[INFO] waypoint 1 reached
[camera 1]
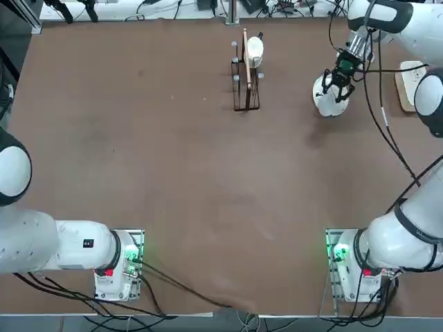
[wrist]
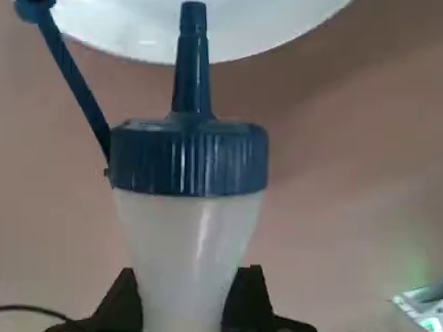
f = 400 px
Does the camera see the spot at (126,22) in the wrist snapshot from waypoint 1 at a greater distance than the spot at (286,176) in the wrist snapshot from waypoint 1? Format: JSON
{"estimate": false}

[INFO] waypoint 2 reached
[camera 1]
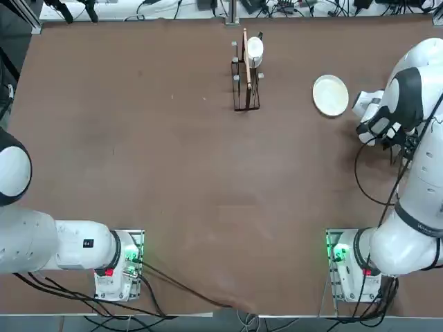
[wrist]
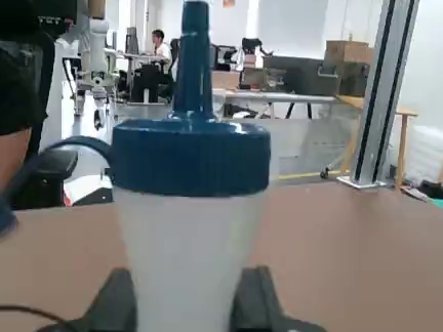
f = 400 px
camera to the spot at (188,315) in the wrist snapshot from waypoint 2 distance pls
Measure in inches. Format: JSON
{"estimate_in": 4.2}

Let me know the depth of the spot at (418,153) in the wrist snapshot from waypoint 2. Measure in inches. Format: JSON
{"estimate_in": 128.6}

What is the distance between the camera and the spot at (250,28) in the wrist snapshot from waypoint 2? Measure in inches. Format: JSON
{"estimate_in": 221.6}

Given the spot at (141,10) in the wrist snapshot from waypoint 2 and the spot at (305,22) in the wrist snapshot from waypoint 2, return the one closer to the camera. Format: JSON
{"estimate": "spot at (305,22) in the wrist snapshot from waypoint 2"}

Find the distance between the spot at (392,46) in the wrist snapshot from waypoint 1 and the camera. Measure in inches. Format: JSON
{"estimate_in": 8.4}

